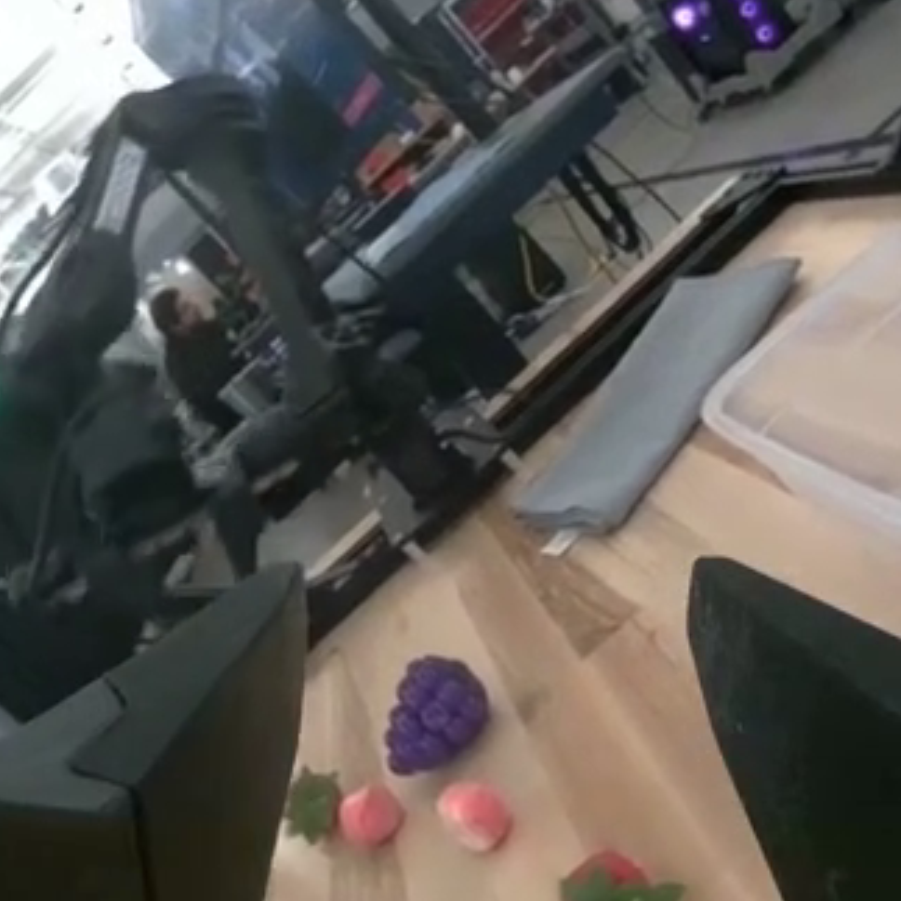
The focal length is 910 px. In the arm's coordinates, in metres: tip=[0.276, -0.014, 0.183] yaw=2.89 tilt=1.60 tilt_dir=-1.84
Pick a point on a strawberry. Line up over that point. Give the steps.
Strawberry: at (612, 896)
Where the gripper would land: below the picture
Gap right in the picture ≈ -0.077 m
Gap up in the picture ≈ 0.143 m
Picture right, in the arm's axes = (cos(yaw), sin(yaw)) = (cos(2.89), sin(2.89)) = (-0.969, 0.249)
Picture up, in the arm's axes = (-sin(yaw), cos(yaw)) = (-0.249, -0.969)
Move = gap right * picture right + gap up * picture up = -0.077 * (-0.969, 0.249) + 0.143 * (-0.249, -0.969) = (0.039, -0.158) m
Target = tip + move = (0.276, -0.014) + (0.039, -0.158) = (0.315, -0.172) m
Length of the move = sqrt(0.039^2 + (-0.158)^2) = 0.163 m
Lined up before moving (within 0.02 m)? 0.163 >= 0.02, so no
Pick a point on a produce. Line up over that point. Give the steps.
Produce: at (444, 701)
Where the gripper would land: below the picture
Gap right in the picture ≈ -0.139 m
Gap up in the picture ≈ 0.305 m
Picture right, in the arm's axes = (cos(yaw), sin(yaw)) = (cos(2.89), sin(2.89)) = (-0.969, 0.249)
Picture up, in the arm's axes = (-sin(yaw), cos(yaw)) = (-0.249, -0.969)
Move = gap right * picture right + gap up * picture up = -0.139 * (-0.969, 0.249) + 0.305 * (-0.249, -0.969) = (0.059, -0.330) m
Target = tip + move = (0.276, -0.014) + (0.059, -0.330) = (0.335, -0.344) m
Length of the move = sqrt(0.059^2 + (-0.330)^2) = 0.335 m
Lined up before moving (within 0.02 m)? 0.335 >= 0.02, so no
